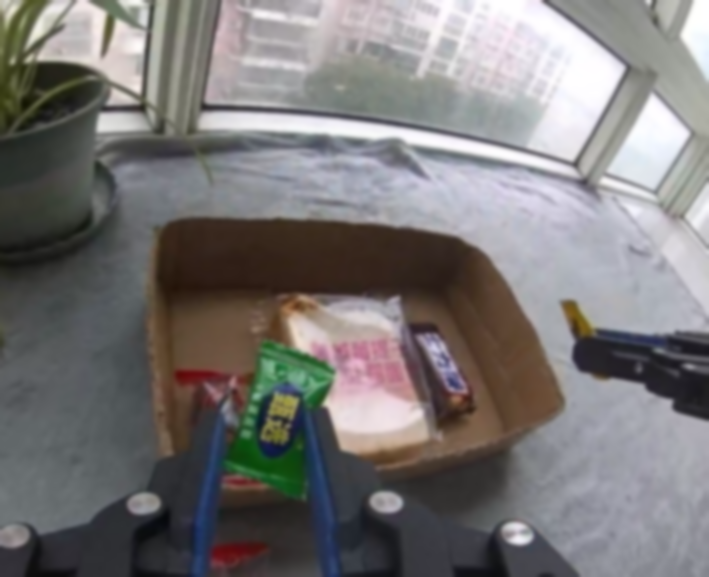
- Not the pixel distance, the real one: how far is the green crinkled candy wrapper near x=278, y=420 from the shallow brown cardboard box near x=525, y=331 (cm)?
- 24.7 centimetres.
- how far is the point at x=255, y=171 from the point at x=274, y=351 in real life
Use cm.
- 34.6 centimetres.
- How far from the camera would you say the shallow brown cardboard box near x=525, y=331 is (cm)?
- 31.3 centimetres.
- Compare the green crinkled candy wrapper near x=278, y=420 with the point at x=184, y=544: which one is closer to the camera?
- The point at x=184, y=544.
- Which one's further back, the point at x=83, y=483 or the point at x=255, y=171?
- The point at x=255, y=171.
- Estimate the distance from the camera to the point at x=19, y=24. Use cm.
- 15.6 centimetres.
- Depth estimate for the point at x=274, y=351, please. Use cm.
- 13.2 centimetres.
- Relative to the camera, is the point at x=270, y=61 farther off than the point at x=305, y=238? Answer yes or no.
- Yes.
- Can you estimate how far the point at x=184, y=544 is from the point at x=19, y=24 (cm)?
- 26.9 centimetres.
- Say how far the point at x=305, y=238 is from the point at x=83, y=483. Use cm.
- 21.5 centimetres.
